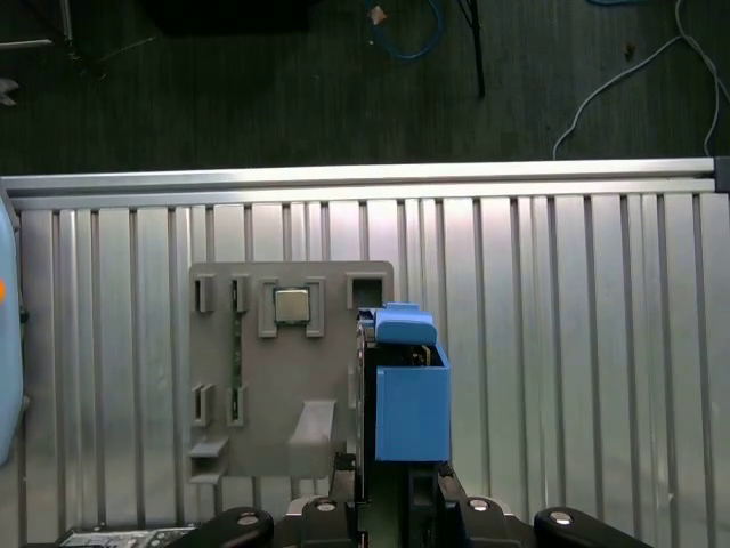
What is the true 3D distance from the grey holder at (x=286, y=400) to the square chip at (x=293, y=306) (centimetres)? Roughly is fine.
10
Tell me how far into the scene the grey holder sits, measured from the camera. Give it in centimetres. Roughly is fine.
45
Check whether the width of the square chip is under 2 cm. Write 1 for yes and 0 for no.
0
